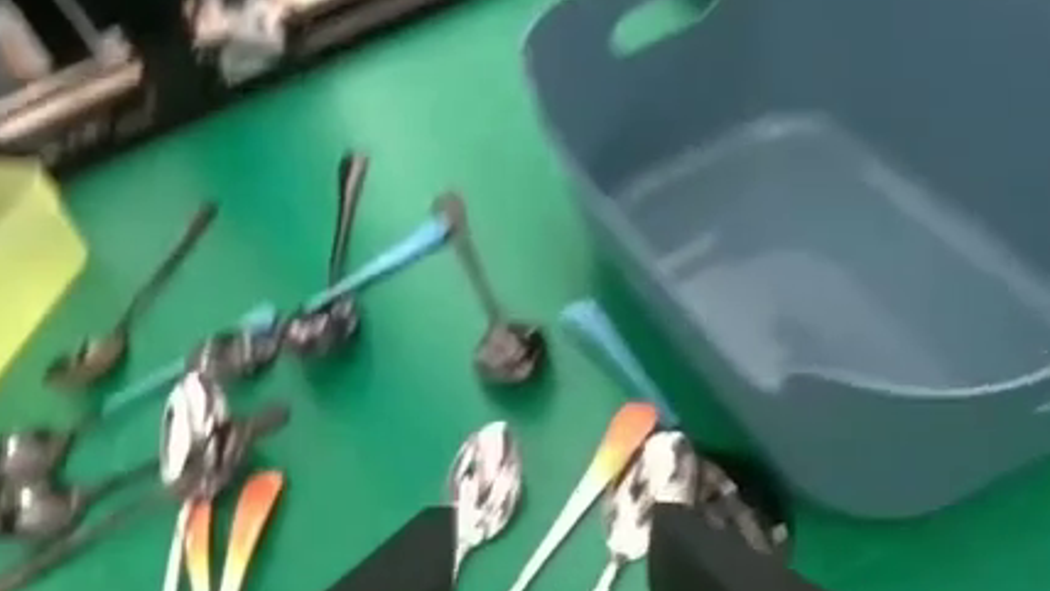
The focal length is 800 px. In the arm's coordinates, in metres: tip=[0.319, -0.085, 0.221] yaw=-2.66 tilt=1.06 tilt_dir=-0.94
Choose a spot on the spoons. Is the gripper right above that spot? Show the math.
Spoons: pixel (496, 491)
Spot straight below the gripper: below the image
Error right in the image ≈ -0.048 m
Error up in the image ≈ 0.139 m
Image right, in the arm's axes = (cos(yaw), sin(yaw)) = (cos(-2.66), sin(-2.66)) = (-0.886, -0.463)
Image up, in the arm's axes = (-sin(yaw), cos(yaw)) = (0.463, -0.886)
Move = error right × image right + error up × image up = -0.048 × (-0.886, -0.463) + 0.139 × (0.463, -0.886) = (0.107, -0.101) m
Goal = tip + move = (0.319, -0.085) + (0.107, -0.101) = (0.426, -0.186) m
Distance to move = √(0.107² + (-0.101)²) = 0.147 m
Lined up (within 0.02 m)? 0.147 ≥ 0.02, so no
